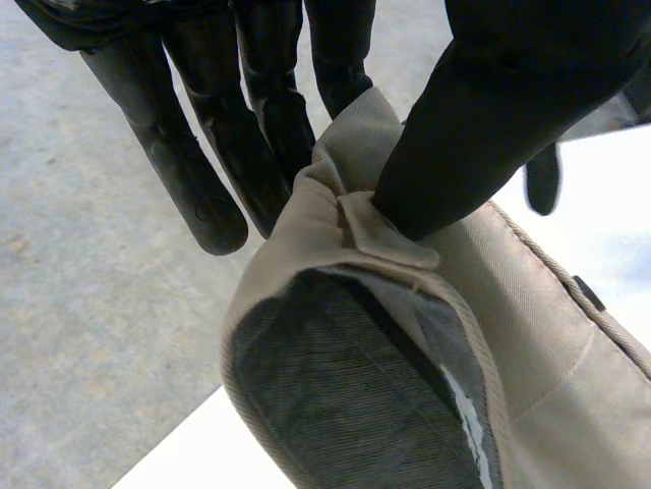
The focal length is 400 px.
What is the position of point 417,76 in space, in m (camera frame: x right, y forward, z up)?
(0.227, 0.992, 0.427)

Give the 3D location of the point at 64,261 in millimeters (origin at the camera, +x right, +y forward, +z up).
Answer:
(-428, 648, -22)

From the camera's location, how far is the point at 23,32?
2.019 feet

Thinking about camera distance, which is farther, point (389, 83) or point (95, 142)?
point (389, 83)

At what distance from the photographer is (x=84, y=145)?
0.657 meters

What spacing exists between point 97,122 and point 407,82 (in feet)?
2.271

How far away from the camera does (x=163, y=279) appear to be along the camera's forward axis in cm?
72.1

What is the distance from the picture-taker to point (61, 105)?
64.0 centimetres

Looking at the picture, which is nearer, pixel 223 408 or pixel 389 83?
pixel 223 408

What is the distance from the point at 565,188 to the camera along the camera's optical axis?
0.670 m

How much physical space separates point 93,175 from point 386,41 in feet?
2.316

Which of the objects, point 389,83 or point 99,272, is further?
point 389,83

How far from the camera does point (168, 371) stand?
72.9 cm

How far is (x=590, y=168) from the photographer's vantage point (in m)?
0.684

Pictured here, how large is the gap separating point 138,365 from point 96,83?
0.489 m

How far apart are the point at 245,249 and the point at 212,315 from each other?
143 millimetres

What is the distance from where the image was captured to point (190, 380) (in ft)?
2.454
